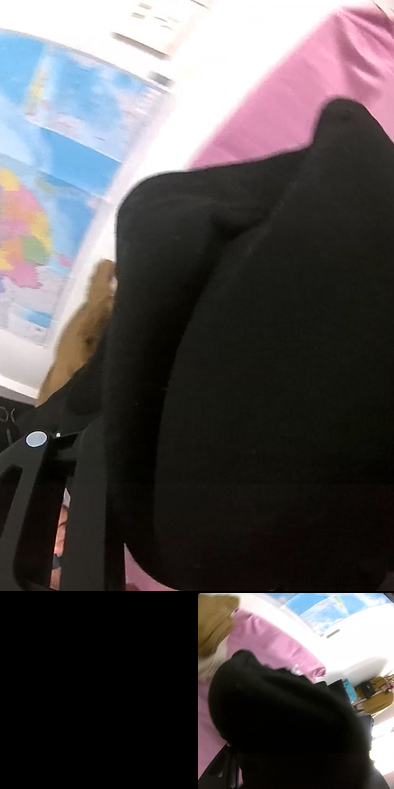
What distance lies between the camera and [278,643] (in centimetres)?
37.0

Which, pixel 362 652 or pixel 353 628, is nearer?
pixel 353 628

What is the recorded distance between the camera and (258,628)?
0.280 m

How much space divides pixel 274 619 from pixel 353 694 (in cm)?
84.3

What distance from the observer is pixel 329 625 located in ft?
1.131

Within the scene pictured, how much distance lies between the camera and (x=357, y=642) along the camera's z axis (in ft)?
1.460

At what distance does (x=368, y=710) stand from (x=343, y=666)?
0.667 m

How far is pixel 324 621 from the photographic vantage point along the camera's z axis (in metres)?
0.321

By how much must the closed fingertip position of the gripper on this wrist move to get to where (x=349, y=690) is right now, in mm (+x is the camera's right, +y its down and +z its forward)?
(526, -55, 663)

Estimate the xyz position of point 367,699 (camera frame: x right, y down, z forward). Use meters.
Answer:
(0.888, 0.085, 0.885)

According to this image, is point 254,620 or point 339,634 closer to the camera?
point 254,620

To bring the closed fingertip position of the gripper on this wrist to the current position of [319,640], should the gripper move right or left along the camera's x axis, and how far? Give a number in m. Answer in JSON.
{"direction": "right", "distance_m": 0.136}

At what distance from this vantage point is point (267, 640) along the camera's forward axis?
0.339m

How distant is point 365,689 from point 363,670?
0.958ft

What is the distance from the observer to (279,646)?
0.387m

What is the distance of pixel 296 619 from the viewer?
0.986 feet

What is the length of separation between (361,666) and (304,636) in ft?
2.135

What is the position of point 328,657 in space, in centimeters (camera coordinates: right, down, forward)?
(21.3, -22.3, 55.4)

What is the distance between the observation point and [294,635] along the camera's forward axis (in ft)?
1.238

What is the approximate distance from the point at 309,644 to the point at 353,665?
1.585ft

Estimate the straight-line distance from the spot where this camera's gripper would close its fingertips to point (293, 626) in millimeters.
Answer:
385

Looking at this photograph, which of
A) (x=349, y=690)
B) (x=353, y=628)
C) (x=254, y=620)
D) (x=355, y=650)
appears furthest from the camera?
(x=349, y=690)

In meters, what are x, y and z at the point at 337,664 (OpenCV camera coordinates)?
(0.323, -0.202, 0.640)

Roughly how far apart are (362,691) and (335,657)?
761 mm

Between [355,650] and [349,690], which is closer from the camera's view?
[355,650]

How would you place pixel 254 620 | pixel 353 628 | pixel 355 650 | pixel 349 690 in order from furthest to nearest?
pixel 349 690 → pixel 355 650 → pixel 353 628 → pixel 254 620
